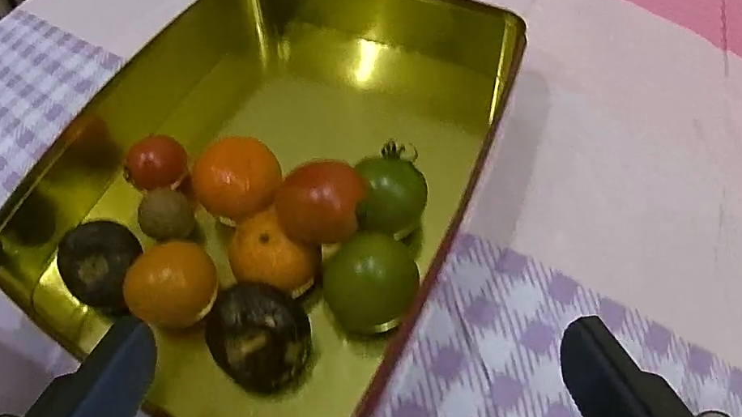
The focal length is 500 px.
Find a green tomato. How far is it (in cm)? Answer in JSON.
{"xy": [368, 279], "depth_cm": 17.3}
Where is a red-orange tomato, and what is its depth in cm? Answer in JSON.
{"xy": [319, 195], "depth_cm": 17.6}
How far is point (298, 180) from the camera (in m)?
0.181
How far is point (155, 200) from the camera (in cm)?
20.9
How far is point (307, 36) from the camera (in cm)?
30.3
